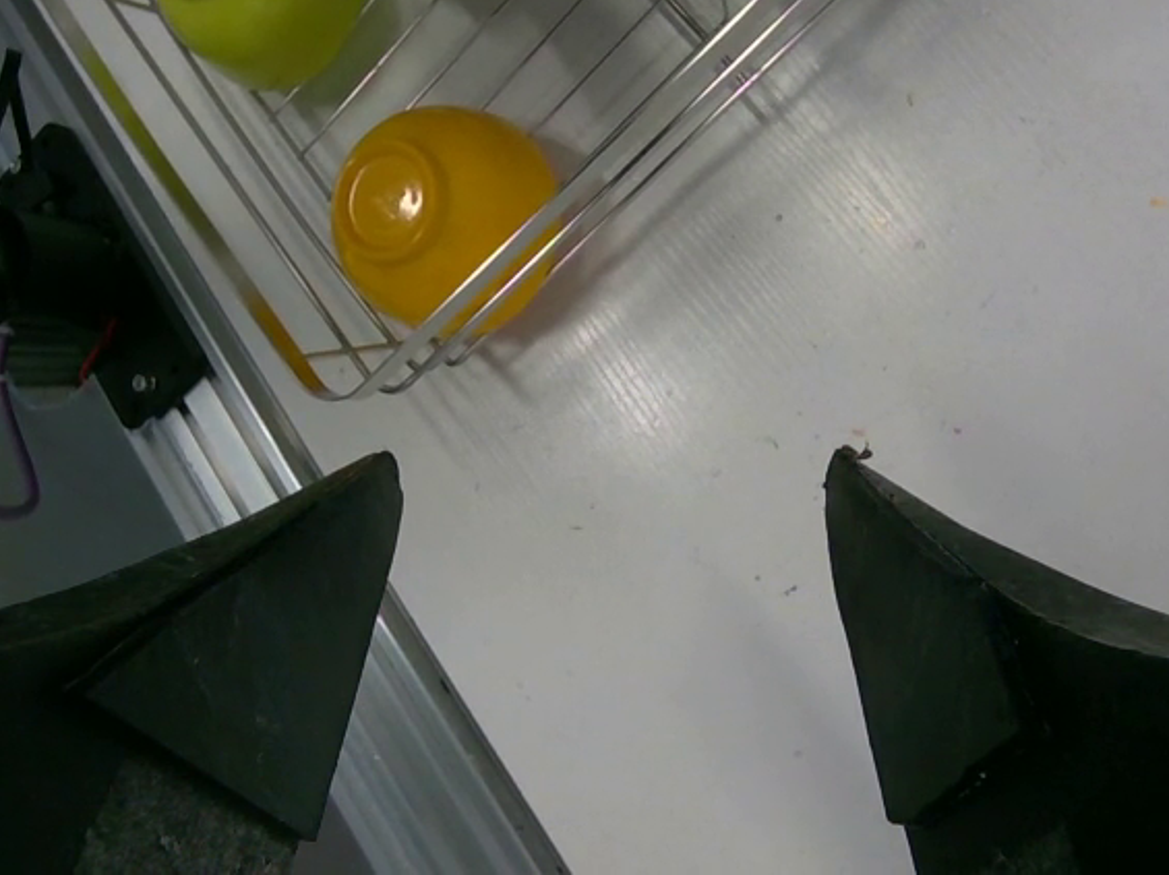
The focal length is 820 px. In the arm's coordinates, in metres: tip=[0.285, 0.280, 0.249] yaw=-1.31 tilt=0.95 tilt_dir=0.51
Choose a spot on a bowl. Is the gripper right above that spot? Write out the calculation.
Bowl: pixel (270, 27)
Where the gripper would land: (797, 430)
Gap right in the picture: about -0.244 m
Gap up in the picture: about 0.195 m
Picture right, in the arm's axes = (cos(yaw), sin(yaw)) = (cos(-1.31), sin(-1.31)) = (0.258, -0.966)
Picture up, in the arm's axes = (-sin(yaw), cos(yaw)) = (0.966, 0.258)
Move = gap right * picture right + gap up * picture up = -0.244 * (0.258, -0.966) + 0.195 * (0.966, 0.258) = (0.125, 0.286) m
Target = tip + move = (0.285, 0.280) + (0.125, 0.286) = (0.410, 0.566) m
Length of the move = sqrt(0.125^2 + 0.286^2) = 0.312 m
Lined up (within 0.02 m)? 0.312 >= 0.02, so no
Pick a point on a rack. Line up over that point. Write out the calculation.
Rack: pixel (609, 15)
Where the gripper would land: (797, 430)
Gap right in the picture: about -0.089 m
Gap up in the picture: about 0.204 m
Picture right, in the arm's axes = (cos(yaw), sin(yaw)) = (cos(-1.31), sin(-1.31)) = (0.258, -0.966)
Picture up, in the arm's axes = (-sin(yaw), cos(yaw)) = (0.966, 0.258)
Move = gap right * picture right + gap up * picture up = -0.089 * (0.258, -0.966) + 0.204 * (0.966, 0.258) = (0.174, 0.139) m
Target = tip + move = (0.285, 0.280) + (0.174, 0.139) = (0.459, 0.419) m
Length of the move = sqrt(0.174^2 + 0.139^2) = 0.223 m
Lined up to begin with (within 0.02 m)? 0.223 >= 0.02, so no
